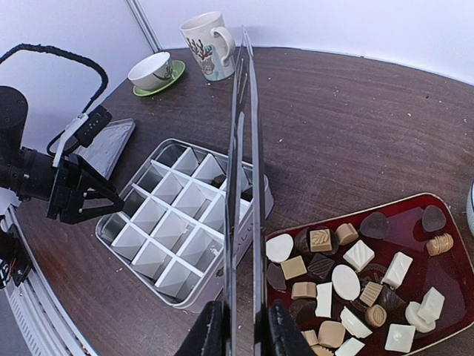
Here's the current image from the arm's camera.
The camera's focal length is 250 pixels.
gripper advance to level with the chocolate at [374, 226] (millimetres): 143
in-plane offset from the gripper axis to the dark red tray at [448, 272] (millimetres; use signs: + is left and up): -232, -93
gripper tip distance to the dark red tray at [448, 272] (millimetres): 262
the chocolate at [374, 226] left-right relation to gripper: right
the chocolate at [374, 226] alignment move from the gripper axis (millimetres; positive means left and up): -145, -63
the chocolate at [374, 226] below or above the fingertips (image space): above
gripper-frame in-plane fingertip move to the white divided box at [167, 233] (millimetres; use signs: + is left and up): +94, -98
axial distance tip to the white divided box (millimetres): 181
